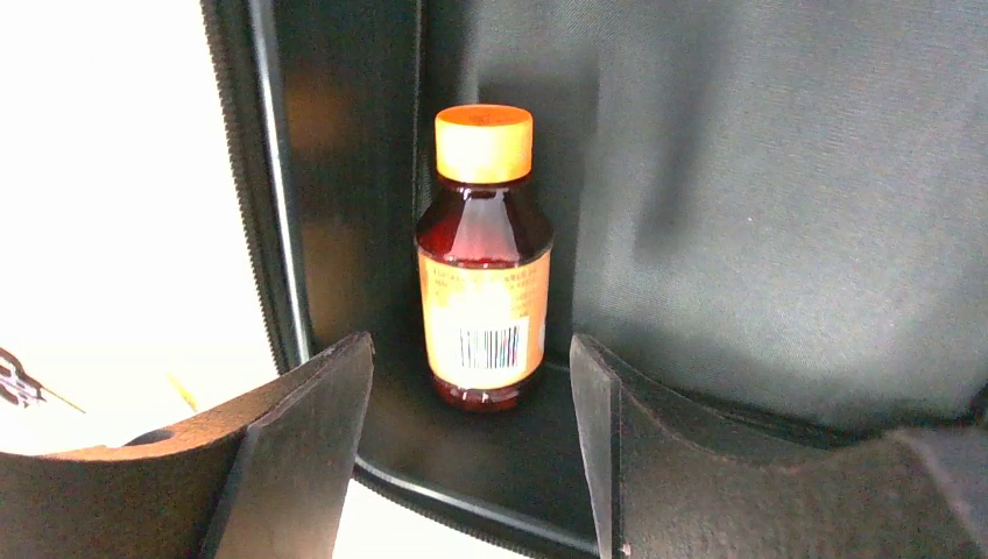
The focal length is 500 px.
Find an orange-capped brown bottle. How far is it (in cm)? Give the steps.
Pixel: (485, 230)
Edge pixels: (418, 257), (549, 257)
Span in the image = 549 − 418 = 131 px
Physical span ≈ 4.0 cm
Depth = focal length × physical span / span in the image = 500 × 4.0 / 131 = 15.3 cm
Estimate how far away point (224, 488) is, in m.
0.066
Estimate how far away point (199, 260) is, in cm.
25.4
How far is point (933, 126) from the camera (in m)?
0.133
